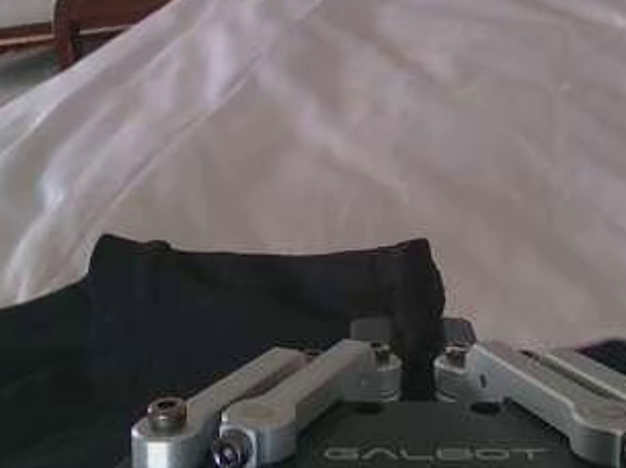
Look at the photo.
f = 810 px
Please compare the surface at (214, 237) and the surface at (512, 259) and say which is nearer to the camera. surface at (512, 259)
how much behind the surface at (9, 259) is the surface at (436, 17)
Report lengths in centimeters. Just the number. 28.4
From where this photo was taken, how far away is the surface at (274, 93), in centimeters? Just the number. 75.8
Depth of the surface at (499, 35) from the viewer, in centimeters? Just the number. 77.3
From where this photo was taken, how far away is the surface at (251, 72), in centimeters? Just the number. 81.6
